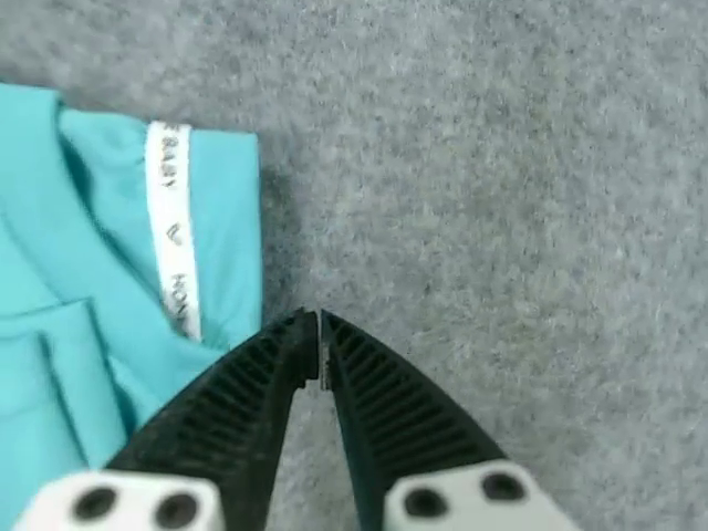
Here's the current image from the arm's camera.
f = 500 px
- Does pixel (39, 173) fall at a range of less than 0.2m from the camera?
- yes
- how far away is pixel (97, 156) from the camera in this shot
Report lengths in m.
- It's 0.12m away.
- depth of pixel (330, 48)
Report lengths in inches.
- Close to 6in.
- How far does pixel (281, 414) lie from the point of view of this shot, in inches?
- 4in or so.
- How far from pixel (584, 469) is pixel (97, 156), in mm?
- Estimated: 192mm.
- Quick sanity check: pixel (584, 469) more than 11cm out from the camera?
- yes
